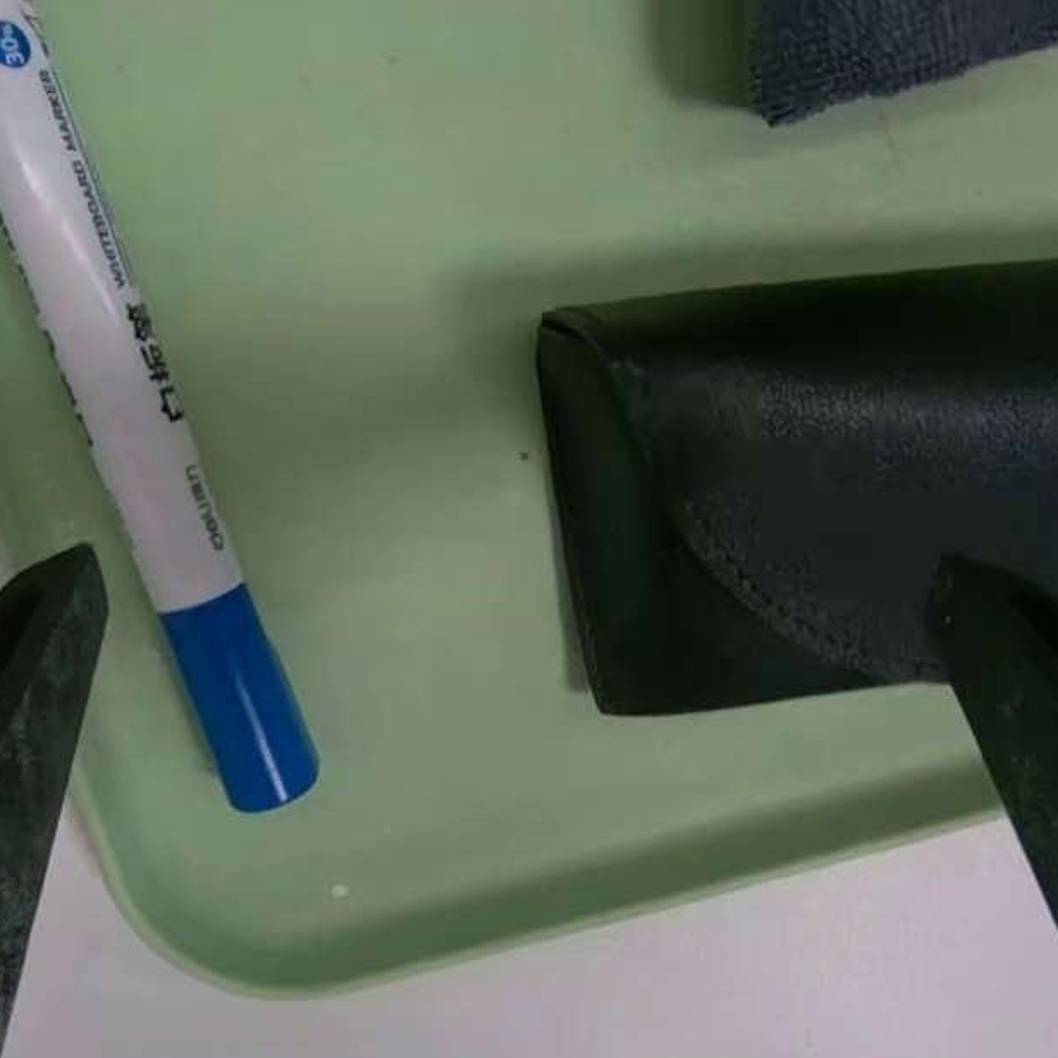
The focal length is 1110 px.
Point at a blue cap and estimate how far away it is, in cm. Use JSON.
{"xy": [221, 647], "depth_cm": 18.3}
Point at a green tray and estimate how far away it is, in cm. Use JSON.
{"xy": [412, 166], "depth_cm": 17.9}
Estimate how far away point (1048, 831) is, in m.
0.101
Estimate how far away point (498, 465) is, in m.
0.194
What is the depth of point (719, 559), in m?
0.167
